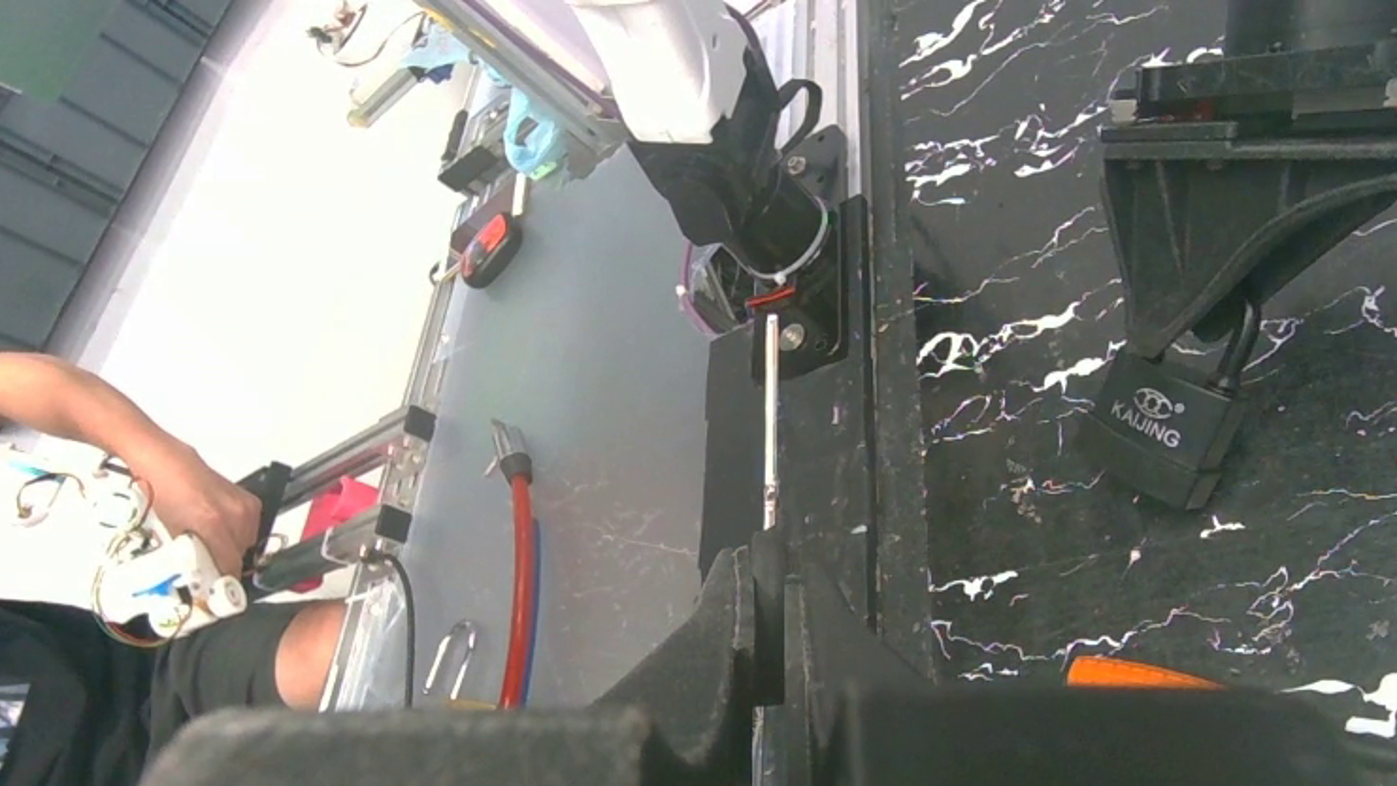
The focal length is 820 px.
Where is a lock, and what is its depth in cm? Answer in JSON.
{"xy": [1160, 425], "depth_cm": 32.0}
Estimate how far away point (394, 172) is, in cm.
125.9
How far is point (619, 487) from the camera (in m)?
0.582
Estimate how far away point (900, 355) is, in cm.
46.8
